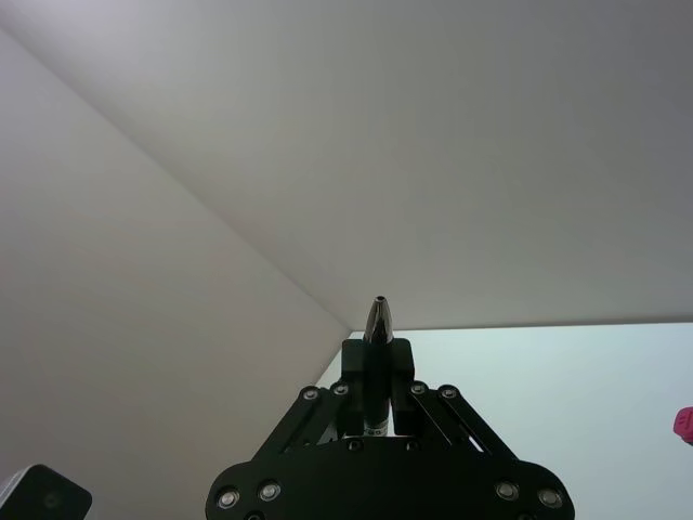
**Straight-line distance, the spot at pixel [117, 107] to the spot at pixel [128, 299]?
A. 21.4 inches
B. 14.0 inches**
B. 14.0 inches

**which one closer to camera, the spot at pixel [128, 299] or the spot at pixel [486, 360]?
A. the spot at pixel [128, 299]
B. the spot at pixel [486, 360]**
B. the spot at pixel [486, 360]

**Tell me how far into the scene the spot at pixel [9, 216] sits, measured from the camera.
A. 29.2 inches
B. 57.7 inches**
A. 29.2 inches

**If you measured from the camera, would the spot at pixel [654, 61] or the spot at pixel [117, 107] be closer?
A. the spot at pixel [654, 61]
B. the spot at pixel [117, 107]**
A. the spot at pixel [654, 61]

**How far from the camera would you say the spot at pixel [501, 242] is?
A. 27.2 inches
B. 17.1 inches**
B. 17.1 inches

